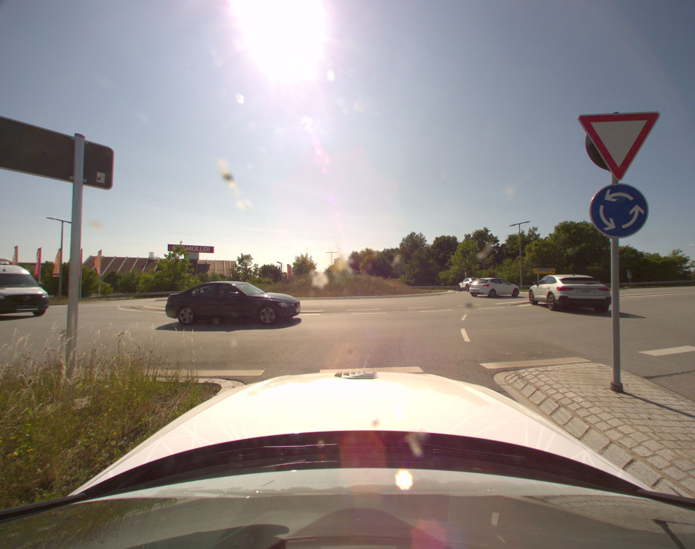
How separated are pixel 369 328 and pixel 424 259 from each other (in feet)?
165

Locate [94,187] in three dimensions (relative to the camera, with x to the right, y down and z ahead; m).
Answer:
(-3.01, -0.98, 3.03)

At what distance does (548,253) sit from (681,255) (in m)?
24.1

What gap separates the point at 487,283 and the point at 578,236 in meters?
49.1

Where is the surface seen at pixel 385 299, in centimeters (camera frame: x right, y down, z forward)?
(219, 173, 1706)

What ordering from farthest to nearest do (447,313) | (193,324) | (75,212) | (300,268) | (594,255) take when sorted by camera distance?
(300,268) > (594,255) > (447,313) > (193,324) > (75,212)

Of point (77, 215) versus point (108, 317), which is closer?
point (77, 215)

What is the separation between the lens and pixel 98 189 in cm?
307

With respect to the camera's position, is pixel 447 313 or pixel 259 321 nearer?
pixel 259 321

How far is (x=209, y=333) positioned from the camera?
7149 millimetres

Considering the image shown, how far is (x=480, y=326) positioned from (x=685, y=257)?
212 feet

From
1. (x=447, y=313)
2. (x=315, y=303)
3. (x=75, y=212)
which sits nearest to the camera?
(x=75, y=212)

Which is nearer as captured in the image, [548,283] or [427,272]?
[548,283]

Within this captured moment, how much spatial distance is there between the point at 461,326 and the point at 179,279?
166 ft

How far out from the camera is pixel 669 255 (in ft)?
150

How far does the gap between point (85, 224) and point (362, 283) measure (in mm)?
23849

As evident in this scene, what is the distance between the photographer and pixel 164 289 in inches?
1730

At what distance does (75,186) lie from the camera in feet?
9.23

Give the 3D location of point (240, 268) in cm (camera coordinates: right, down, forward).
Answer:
(-2623, -110, 6086)

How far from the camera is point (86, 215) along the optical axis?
2936mm

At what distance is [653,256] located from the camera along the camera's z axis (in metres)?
46.9

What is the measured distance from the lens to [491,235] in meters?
63.8

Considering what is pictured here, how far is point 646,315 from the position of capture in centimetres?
950
